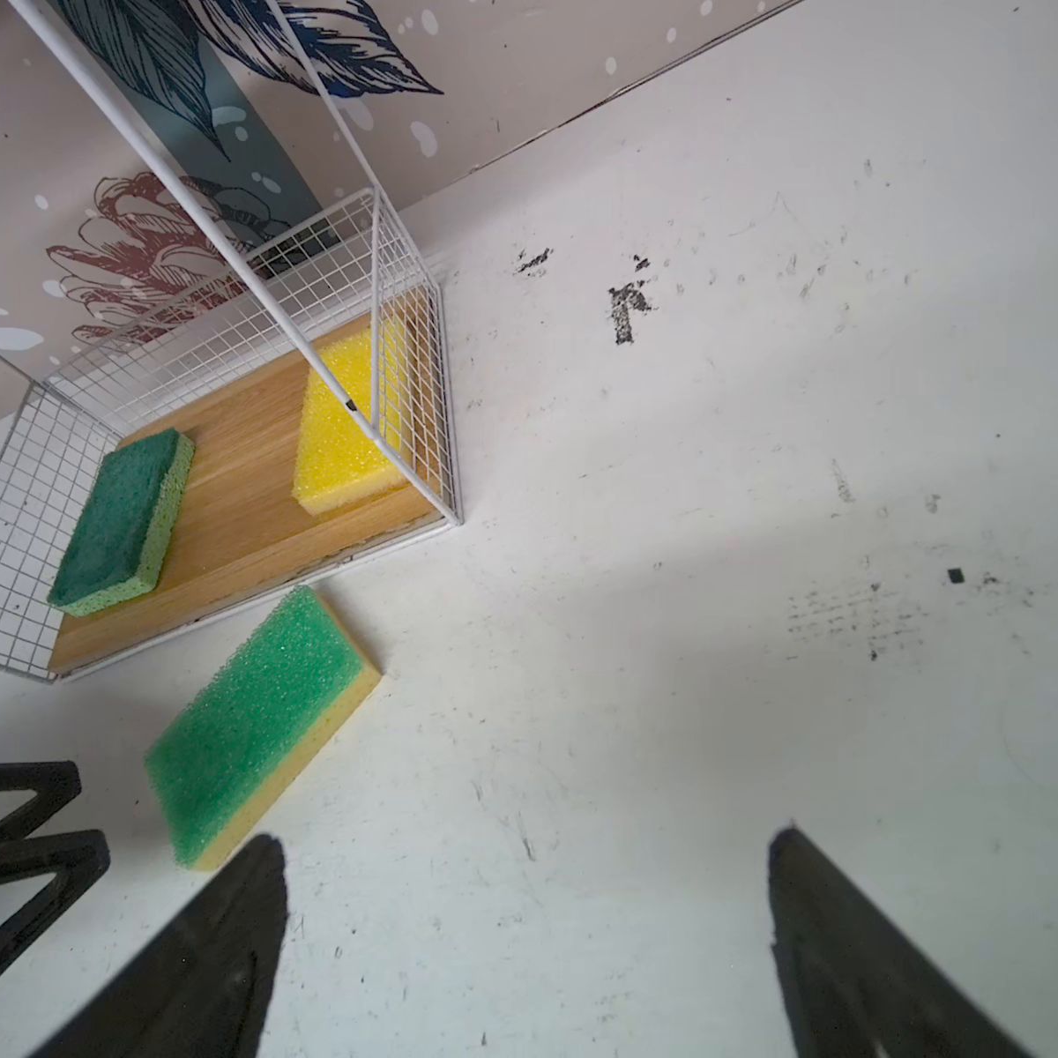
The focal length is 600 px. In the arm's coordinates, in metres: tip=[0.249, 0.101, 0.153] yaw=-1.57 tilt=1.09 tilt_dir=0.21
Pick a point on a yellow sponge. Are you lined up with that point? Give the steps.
Yellow sponge: at (343, 468)
Spot straight below the gripper: (677, 900)
Gap right in the image ≈ -0.150 m
Gap up in the image ≈ 0.197 m
Image right, in the arm's axes = (cos(yaw), sin(yaw)) = (cos(-1.57), sin(-1.57)) = (0.001, -1.000)
Image up, in the arm's axes = (-sin(yaw), cos(yaw)) = (1.000, 0.001)
Move = gap right × image right + gap up × image up = -0.150 × (0.001, -1.000) + 0.197 × (1.000, 0.001) = (0.197, 0.150) m
Target = tip + move = (0.249, 0.101) + (0.197, 0.150) = (0.446, 0.251) m
Length of the move = √(0.197² + 0.150²) = 0.248 m
Lined up (within 0.02 m)? 0.248 ≥ 0.02, so no
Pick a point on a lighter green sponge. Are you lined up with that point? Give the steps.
Lighter green sponge: at (242, 740)
Spot straight below the gripper: (677, 900)
Gap right in the image ≈ -0.198 m
Gap up in the image ≈ 0.067 m
Image right, in the arm's axes = (cos(yaw), sin(yaw)) = (cos(-1.57), sin(-1.57)) = (0.001, -1.000)
Image up, in the arm's axes = (-sin(yaw), cos(yaw)) = (1.000, 0.001)
Move = gap right × image right + gap up × image up = -0.198 × (0.001, -1.000) + 0.067 × (1.000, 0.001) = (0.067, 0.198) m
Target = tip + move = (0.249, 0.101) + (0.067, 0.198) = (0.316, 0.299) m
Length of the move = √(0.067² + 0.198²) = 0.209 m
Lined up (within 0.02 m)? 0.209 ≥ 0.02, so no
